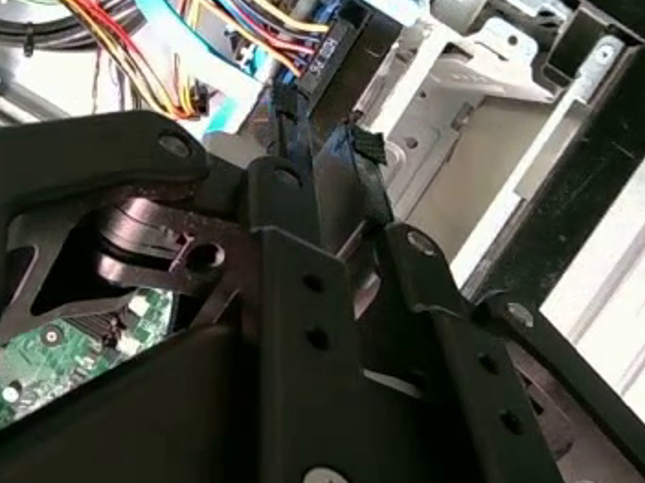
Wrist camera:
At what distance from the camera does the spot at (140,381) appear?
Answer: Estimated at 76 mm.
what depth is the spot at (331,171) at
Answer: About 153 mm.
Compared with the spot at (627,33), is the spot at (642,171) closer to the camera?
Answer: nope
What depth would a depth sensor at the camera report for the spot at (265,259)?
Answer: It's about 93 mm away.
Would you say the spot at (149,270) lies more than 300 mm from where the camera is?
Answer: nope
